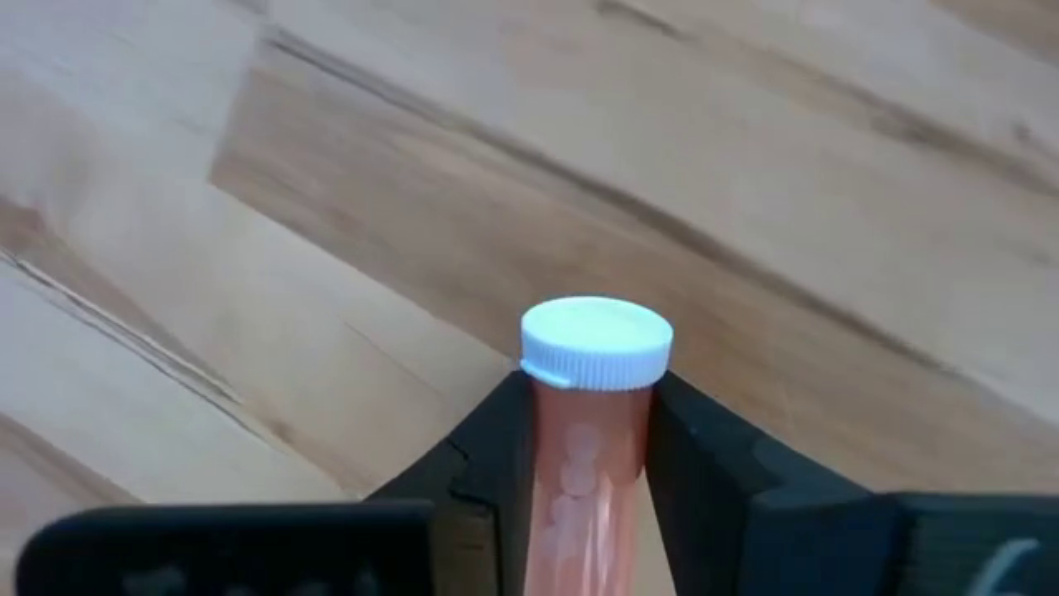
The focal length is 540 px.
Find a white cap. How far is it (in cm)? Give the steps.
Pixel: (598, 340)
Endpoints: (523, 343), (670, 343)
Apparent size = 670 - 523 = 147 px
True size ~ 2.6 cm
Distance from the camera = focal length * true size / apparent size = 540 * 2.6 / 147 = 9.6 cm
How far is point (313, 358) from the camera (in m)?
0.13
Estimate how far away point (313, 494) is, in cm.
13.8
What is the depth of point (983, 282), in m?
0.11
